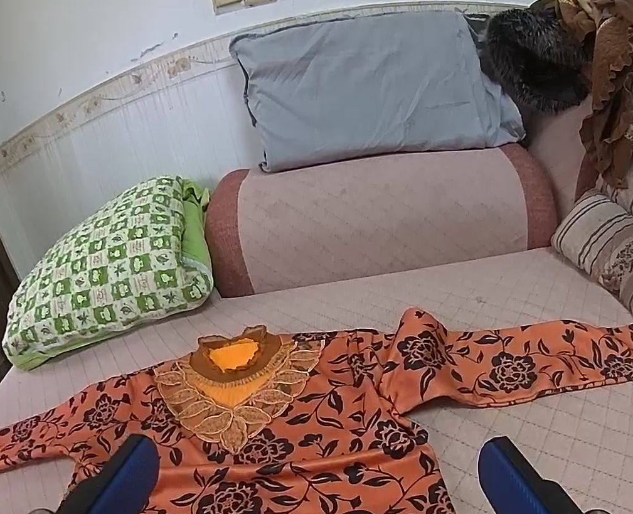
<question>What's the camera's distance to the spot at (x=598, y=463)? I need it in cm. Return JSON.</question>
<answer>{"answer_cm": 29.1}</answer>
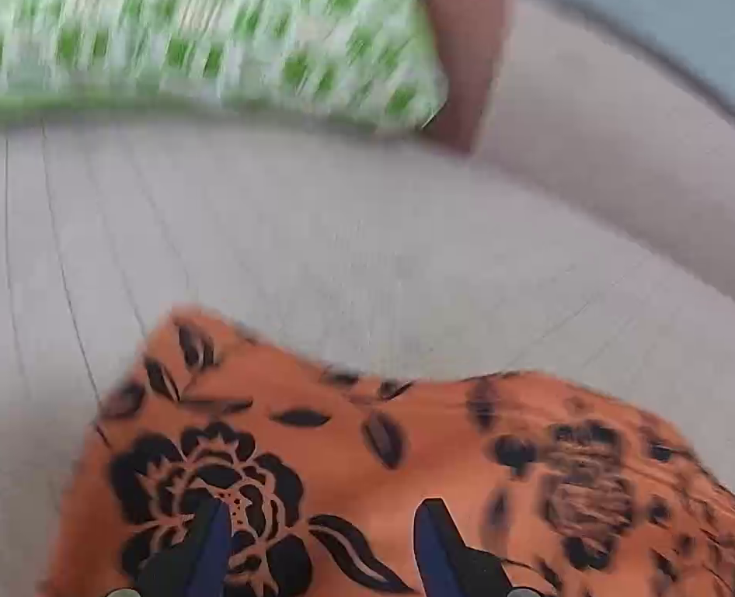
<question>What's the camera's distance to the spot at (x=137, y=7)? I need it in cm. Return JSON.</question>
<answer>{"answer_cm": 30.9}</answer>
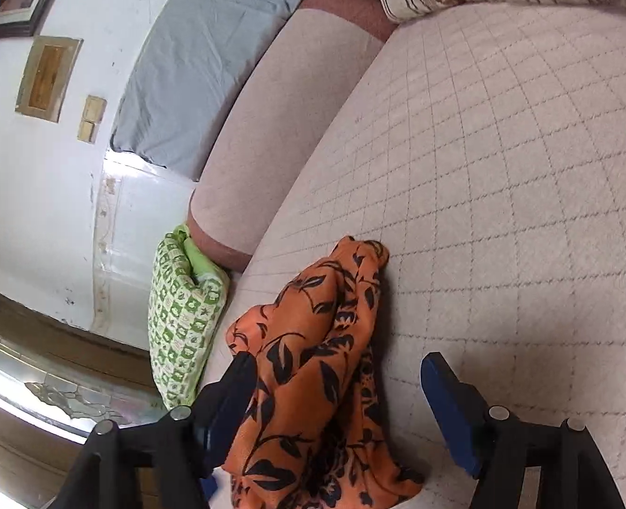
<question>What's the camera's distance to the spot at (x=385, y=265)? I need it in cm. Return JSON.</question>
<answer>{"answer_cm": 25.2}</answer>
